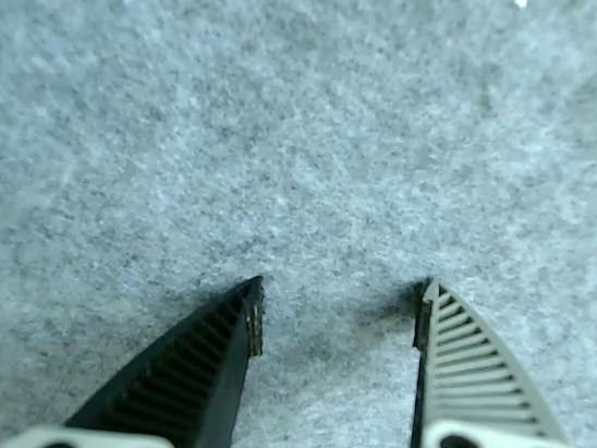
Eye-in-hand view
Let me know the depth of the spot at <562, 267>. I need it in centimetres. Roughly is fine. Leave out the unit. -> 14
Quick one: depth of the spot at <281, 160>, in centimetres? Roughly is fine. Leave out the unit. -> 12
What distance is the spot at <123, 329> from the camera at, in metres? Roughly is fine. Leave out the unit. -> 0.15
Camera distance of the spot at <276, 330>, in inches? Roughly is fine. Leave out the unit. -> 6
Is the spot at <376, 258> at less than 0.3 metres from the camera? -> yes
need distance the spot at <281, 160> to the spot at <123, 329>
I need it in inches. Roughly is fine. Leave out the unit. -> 3
